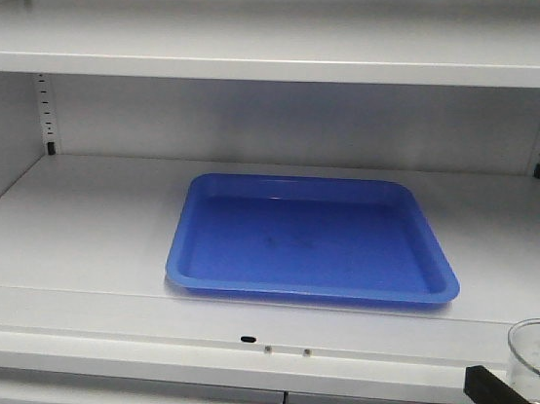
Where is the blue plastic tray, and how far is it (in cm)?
(326, 237), 66.1 cm
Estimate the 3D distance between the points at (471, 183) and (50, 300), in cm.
67.6
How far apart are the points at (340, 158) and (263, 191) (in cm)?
19.2
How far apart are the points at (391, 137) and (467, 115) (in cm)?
12.7
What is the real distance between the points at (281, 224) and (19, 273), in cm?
35.2
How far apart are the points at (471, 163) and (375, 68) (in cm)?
51.3
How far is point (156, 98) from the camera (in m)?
0.854
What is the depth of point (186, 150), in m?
0.895
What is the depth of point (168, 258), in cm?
62.3
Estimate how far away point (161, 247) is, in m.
0.643
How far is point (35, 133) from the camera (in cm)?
85.0
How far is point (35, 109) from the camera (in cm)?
84.9
